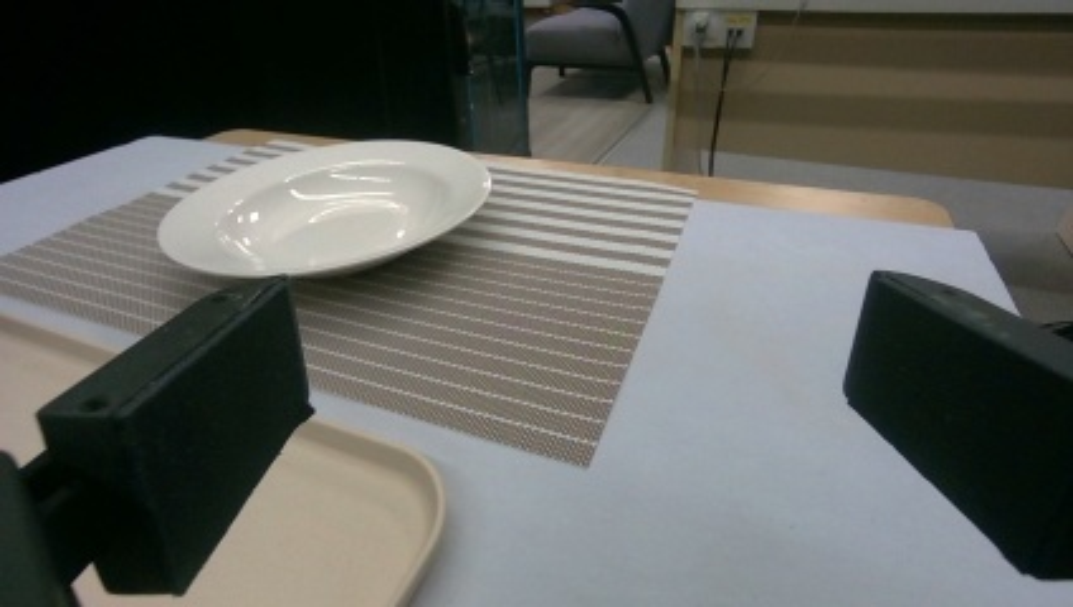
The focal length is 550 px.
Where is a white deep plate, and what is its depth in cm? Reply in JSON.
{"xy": [315, 213], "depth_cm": 41.3}
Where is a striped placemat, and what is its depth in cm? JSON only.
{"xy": [474, 335], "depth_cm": 29.5}
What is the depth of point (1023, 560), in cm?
6.5
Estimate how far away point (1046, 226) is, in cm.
183.6
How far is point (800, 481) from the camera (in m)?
0.21
